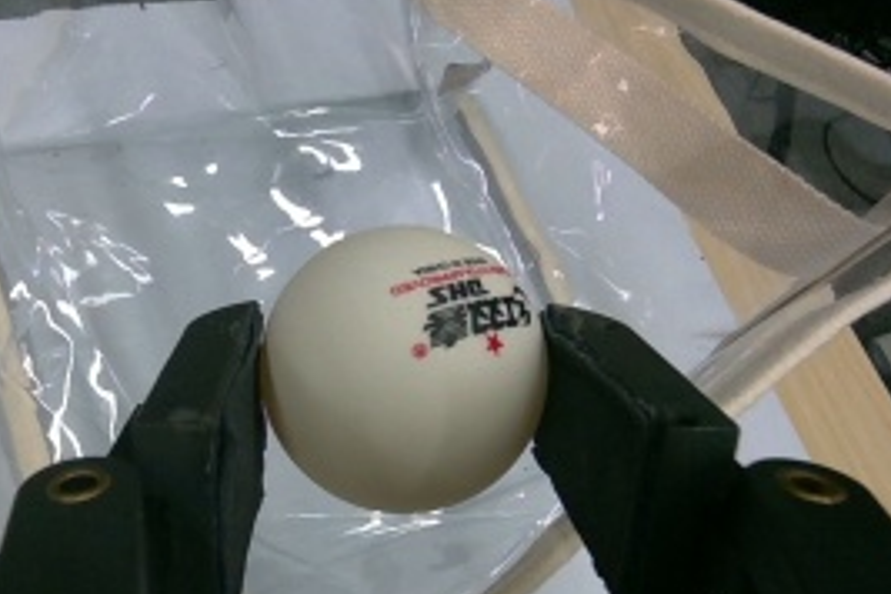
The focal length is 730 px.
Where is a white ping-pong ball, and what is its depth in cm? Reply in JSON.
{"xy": [405, 342], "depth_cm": 8.0}
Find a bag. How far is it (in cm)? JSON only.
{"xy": [8, 188], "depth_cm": 30.2}
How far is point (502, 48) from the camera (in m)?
0.235
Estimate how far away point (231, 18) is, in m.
0.358
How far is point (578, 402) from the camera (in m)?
0.082
